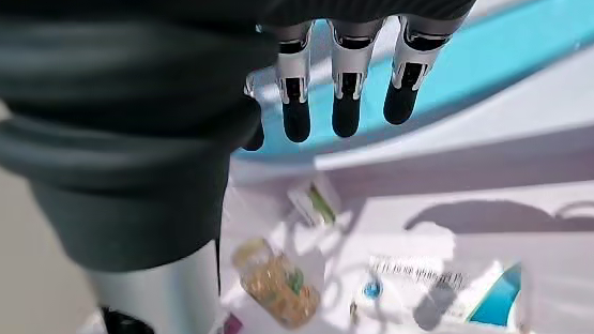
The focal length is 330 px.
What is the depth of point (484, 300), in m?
0.227
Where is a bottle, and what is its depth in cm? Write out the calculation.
Location: (270, 276)
Edge pixels: (257, 300), (292, 265)
Size in pixels = √((292 - 257)² + (300 - 265)²) = 49 px
Real size ≈ 4.5 cm
Depth = focal length × real size / size in pixels = 330 × 4.5 / 49 = 30.3 cm
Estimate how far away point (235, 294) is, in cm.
39.1
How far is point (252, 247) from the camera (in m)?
0.293
